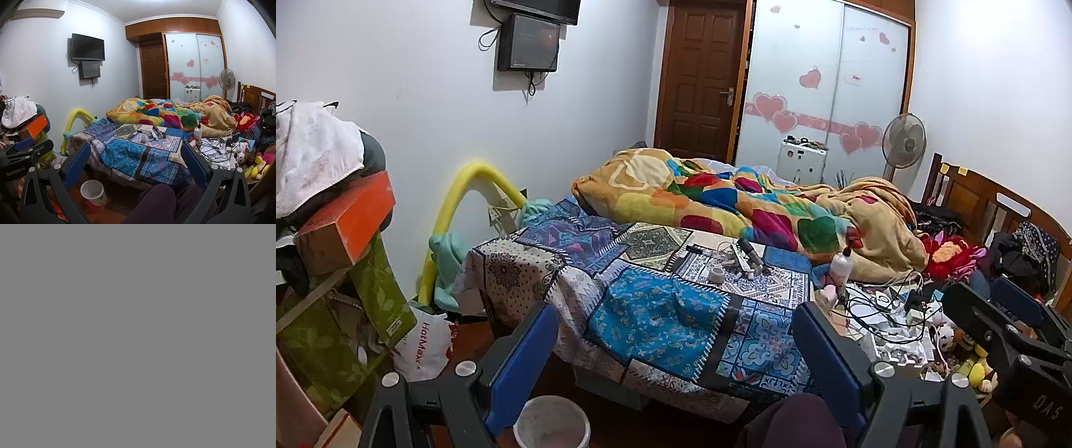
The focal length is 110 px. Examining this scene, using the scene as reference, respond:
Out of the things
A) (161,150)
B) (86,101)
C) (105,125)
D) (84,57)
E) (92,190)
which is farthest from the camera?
(86,101)

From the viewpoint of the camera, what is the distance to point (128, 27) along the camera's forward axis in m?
2.243

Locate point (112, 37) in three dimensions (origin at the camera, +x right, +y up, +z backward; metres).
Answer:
(-0.506, 1.737, -1.912)

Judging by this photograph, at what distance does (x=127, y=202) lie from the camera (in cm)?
64.2

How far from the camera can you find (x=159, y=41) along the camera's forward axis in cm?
262.1

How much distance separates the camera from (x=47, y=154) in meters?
0.631

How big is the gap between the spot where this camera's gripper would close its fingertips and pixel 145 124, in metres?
0.850

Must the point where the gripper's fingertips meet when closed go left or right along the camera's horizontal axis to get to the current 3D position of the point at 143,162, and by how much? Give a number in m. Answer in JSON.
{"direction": "right", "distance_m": 0.051}

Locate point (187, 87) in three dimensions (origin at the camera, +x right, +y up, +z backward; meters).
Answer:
(1.136, 0.575, -2.035)

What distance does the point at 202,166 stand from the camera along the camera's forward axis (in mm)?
77

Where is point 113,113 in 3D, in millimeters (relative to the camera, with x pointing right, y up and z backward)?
(-244, 7, -1180)

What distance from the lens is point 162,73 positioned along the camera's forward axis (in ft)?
9.734

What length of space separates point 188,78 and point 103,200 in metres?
2.664

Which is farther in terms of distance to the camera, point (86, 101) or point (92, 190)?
point (86, 101)

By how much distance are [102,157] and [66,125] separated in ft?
3.269

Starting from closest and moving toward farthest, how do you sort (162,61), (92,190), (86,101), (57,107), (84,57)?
(92,190)
(57,107)
(84,57)
(86,101)
(162,61)

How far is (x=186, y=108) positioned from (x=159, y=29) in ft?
7.439

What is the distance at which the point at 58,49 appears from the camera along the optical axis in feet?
3.150

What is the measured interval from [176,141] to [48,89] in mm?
1467

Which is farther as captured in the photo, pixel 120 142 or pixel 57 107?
pixel 57 107

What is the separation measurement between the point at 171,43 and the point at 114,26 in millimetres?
1446

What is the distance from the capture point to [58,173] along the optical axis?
64 mm

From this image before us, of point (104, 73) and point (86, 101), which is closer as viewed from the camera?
point (86, 101)

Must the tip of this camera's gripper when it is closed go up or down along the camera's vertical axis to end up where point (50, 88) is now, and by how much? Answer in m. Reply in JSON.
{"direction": "up", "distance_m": 0.363}

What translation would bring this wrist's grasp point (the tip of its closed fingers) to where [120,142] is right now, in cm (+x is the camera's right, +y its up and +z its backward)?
(-9.9, -15.9, -56.9)

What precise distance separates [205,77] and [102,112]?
7.959ft

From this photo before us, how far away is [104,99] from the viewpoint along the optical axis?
2001 millimetres
